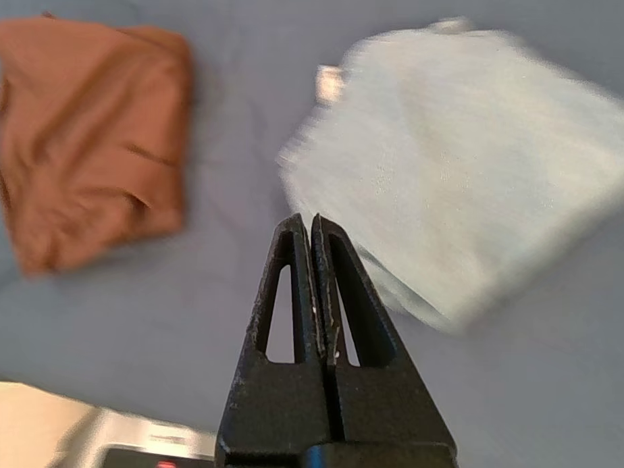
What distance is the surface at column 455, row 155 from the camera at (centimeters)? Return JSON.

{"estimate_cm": 35.8}

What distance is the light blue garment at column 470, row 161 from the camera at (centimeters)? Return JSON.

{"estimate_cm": 35.6}

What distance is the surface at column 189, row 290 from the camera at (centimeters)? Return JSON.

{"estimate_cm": 44.7}

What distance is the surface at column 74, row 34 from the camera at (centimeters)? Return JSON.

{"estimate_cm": 46.0}

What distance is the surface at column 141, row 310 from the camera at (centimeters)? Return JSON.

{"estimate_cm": 45.1}

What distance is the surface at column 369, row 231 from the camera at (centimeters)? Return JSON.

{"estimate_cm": 35.4}

